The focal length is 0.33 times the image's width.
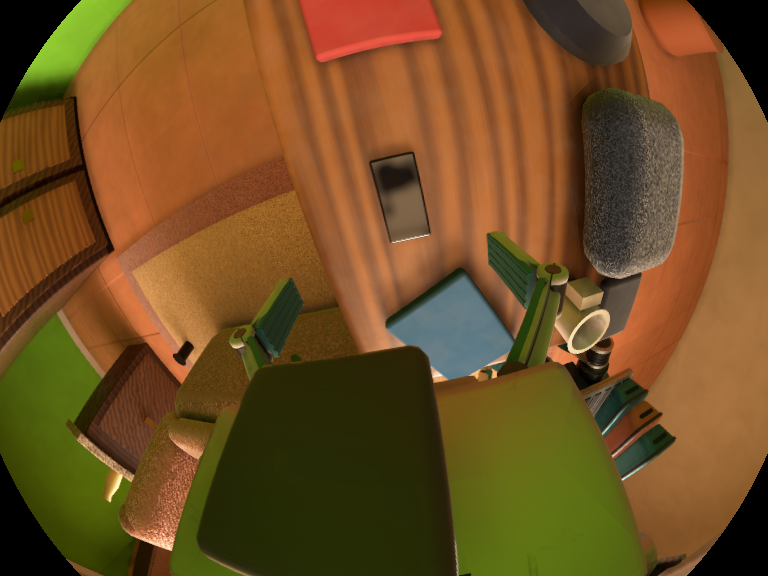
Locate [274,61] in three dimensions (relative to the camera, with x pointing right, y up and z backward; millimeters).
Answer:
(-146, 301, -216)

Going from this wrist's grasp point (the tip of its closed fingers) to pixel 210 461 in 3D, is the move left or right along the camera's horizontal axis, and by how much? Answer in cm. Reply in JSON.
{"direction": "left", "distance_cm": 4.8}

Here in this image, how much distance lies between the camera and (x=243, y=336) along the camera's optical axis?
4.79 inches

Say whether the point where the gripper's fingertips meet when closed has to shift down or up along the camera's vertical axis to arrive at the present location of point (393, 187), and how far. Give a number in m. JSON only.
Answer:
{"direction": "up", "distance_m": 0.118}

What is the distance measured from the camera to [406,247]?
1.187 ft

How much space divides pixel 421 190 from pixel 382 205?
0.182 ft

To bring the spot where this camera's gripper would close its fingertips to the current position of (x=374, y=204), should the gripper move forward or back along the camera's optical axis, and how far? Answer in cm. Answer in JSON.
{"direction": "forward", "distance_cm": 15.7}

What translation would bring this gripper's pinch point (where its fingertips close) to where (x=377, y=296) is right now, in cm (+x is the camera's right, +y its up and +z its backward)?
(-1.4, -2.6, -23.4)

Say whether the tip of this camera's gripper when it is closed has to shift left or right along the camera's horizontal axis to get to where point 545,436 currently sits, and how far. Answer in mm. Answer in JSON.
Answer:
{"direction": "right", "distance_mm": 26}

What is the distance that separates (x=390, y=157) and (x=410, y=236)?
0.112 m

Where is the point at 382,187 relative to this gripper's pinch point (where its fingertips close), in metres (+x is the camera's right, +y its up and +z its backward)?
(-0.006, 0.118, -0.137)

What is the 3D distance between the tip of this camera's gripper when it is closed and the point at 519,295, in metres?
0.087

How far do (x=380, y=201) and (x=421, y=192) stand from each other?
0.055m

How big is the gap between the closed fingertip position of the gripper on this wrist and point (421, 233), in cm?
18.7

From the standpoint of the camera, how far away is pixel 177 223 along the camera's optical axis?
0.778 meters

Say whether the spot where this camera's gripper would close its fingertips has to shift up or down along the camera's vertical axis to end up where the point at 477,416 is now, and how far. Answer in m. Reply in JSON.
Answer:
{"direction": "down", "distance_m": 0.038}

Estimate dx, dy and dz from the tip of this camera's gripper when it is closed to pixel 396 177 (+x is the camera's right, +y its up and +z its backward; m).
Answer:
(0.012, 0.130, -0.130)

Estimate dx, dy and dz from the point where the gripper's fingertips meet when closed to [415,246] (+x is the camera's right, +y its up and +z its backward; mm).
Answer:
(42, 48, -188)

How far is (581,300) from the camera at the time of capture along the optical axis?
319 millimetres

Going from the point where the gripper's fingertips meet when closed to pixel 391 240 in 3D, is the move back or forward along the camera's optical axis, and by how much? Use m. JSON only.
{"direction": "forward", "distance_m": 0.176}
